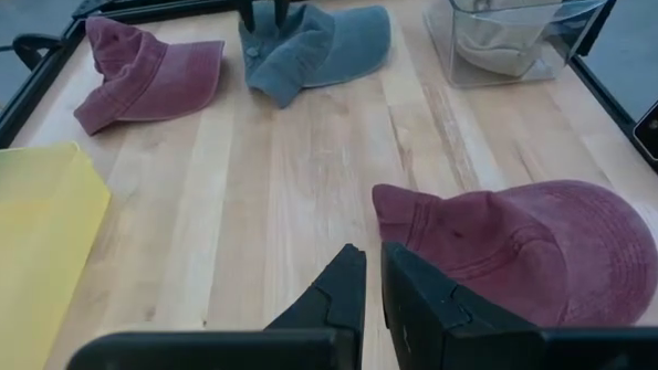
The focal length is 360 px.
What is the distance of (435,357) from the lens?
2.51 inches

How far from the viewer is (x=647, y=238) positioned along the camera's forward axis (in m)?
0.257

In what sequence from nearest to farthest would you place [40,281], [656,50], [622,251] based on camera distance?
[622,251]
[40,281]
[656,50]

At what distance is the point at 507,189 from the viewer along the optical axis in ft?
1.114

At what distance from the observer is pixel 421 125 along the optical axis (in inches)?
15.90

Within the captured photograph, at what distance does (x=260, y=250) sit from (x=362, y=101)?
22.3 cm

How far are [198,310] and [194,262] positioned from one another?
0.048m

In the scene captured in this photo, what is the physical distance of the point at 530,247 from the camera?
0.781ft

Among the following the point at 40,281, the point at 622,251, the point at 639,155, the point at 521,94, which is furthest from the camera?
the point at 521,94

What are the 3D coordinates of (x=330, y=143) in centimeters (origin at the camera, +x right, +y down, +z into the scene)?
(0.1, -4.7, 40.4)

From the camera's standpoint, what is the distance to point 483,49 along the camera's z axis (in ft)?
1.266

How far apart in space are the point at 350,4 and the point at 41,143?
0.490 meters

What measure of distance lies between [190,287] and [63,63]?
489mm

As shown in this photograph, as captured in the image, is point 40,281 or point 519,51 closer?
point 40,281

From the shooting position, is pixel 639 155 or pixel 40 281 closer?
pixel 40 281

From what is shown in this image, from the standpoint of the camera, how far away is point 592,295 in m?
0.240

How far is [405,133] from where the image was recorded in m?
0.399

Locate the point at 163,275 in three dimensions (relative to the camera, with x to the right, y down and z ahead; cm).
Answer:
(-15.0, 8.2, 32.3)

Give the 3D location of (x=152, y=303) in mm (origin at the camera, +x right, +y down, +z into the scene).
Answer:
(-152, 102, 308)

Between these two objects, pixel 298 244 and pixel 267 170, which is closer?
pixel 298 244

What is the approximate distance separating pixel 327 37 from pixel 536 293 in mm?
363

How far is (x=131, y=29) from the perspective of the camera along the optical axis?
1.573ft

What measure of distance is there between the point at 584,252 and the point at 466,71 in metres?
0.253
